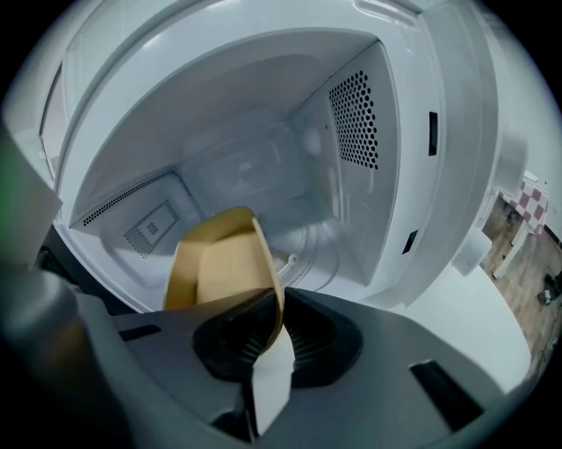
Operator: Quick one: depth of point (360, 286)?
Robot: 11.5 centimetres.
Operator: From point (268, 295), how far is point (350, 277)?
Robot: 9.0 centimetres.
Operator: Depth check: is point (269, 190) in front of point (209, 311) from the camera's point of view?
Robot: No.
Operator: How much more distant than point (268, 295) is point (350, 277)?
Robot: 3.1 centimetres.
